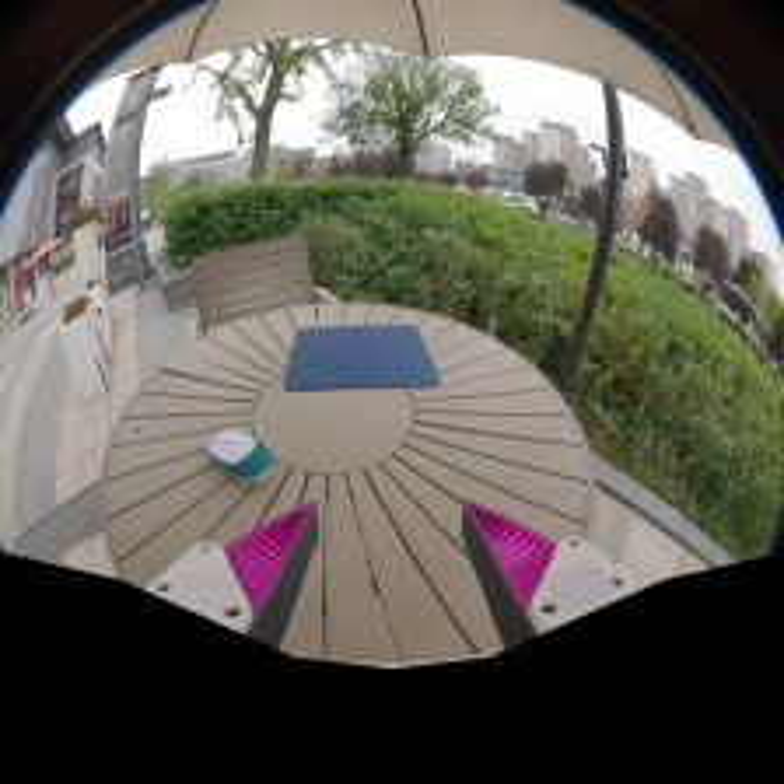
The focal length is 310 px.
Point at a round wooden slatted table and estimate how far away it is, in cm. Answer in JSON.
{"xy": [421, 456], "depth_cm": 37.6}
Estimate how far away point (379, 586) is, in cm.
24.4
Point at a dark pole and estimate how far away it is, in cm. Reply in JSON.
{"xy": [600, 264], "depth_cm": 63.4}
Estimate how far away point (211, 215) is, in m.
2.330
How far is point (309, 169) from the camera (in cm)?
397.4
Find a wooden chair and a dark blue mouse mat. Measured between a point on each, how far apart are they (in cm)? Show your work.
Wooden chair: pixel (253, 274), depth ≈ 99.5 cm
Dark blue mouse mat: pixel (362, 358), depth ≈ 53.7 cm
Gap across the image ≈ 59.3 cm
Depth gap = 99.5 − 53.7 = 45.8 cm
Total distance = √(gap across the image² + depth gap²) = √(59.3² + 45.8²) = 74.9 cm
